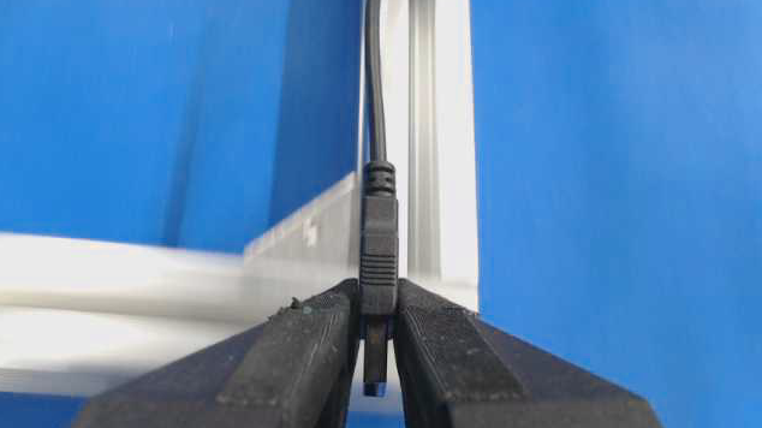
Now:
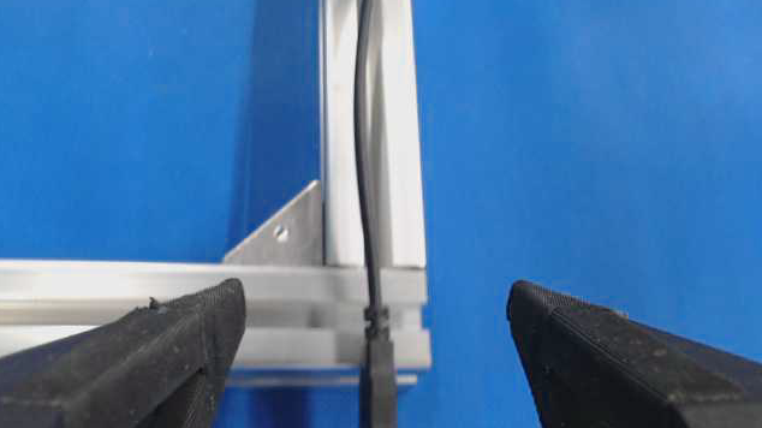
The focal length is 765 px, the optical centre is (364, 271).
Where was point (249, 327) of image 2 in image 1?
hidden
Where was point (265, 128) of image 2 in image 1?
[299, 124]
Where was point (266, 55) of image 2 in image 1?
[305, 51]
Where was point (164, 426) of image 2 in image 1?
on the gripper
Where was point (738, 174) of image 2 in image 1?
out of view
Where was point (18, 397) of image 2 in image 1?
on the gripper
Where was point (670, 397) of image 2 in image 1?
on the gripper
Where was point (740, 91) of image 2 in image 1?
out of view
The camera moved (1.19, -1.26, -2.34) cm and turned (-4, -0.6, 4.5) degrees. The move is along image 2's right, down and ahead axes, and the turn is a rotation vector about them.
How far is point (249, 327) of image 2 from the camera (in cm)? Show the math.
Same point in image 1: hidden, so can't triangulate
Estimated depth ≈ 21.3 cm
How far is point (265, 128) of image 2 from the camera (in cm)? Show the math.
Same point in image 1: (299, 124)
Lens distortion: small
Corrected for the turn = (299, 124) rotated by (4, 0.6, -4.5) degrees = (292, 73)
Shift in y = 73 - 128 = -55 px
Pixels from centre = 73 - 271 = -198 px
Depth = (focal length * move down - pixels from centre * move ahead) / shift = (765 * (-1.26) - (-198) * (-2.34)) / (-55) = (-963.9 - 463.32) / (-55) = -1427.22 / (-55) = 25.9 cm
